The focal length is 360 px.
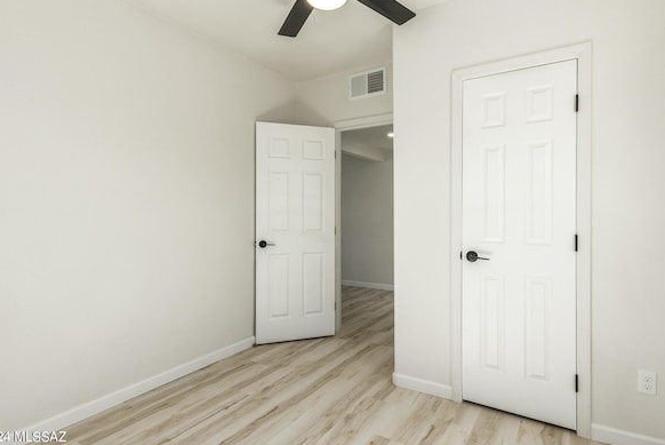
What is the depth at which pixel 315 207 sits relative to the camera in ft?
12.0

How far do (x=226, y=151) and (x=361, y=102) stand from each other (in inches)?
55.8

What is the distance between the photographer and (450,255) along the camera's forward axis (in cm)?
244

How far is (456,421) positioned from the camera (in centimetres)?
220

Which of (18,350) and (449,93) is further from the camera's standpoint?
(449,93)

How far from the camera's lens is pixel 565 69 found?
2046mm

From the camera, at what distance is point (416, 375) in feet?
8.52

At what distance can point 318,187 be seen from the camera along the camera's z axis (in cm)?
367

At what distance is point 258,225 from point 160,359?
4.55ft

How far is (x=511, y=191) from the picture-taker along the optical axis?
7.29ft

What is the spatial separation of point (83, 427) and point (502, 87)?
3281mm

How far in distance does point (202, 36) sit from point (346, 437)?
123 inches

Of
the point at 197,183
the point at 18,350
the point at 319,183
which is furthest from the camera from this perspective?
the point at 319,183

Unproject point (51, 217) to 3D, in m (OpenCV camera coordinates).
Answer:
(-1.63, -0.03, 2.08)

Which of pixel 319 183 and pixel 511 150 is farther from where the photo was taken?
pixel 319 183

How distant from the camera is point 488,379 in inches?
91.7

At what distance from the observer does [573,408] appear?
6.78 feet

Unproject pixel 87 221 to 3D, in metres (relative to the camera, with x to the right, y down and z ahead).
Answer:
(-1.53, -0.01, 2.25)

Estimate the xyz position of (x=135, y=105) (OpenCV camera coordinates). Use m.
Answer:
(-1.38, -0.82, 2.49)

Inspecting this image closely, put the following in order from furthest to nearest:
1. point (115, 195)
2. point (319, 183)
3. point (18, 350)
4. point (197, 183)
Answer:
point (319, 183)
point (197, 183)
point (115, 195)
point (18, 350)

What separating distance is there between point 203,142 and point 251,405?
2042mm

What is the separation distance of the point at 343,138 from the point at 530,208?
11.4 feet

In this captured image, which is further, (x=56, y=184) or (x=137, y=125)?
(x=137, y=125)
